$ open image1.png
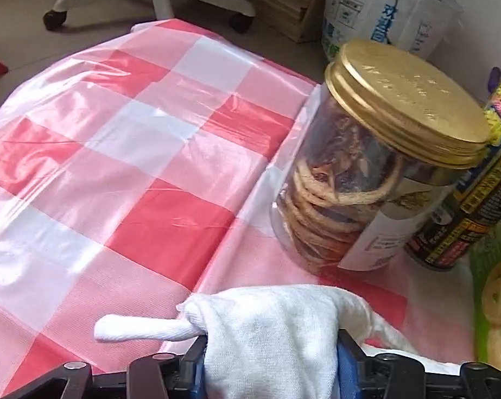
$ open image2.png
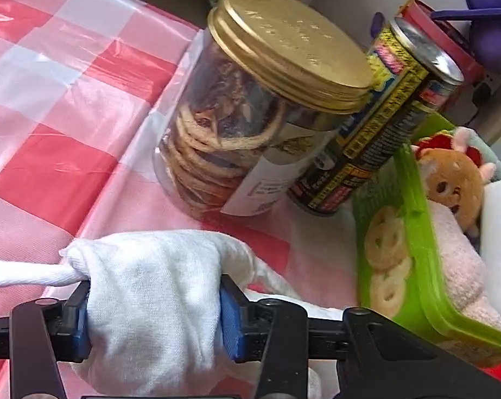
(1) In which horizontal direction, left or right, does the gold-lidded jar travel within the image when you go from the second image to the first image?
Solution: right
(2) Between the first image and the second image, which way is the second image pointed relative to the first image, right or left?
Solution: right
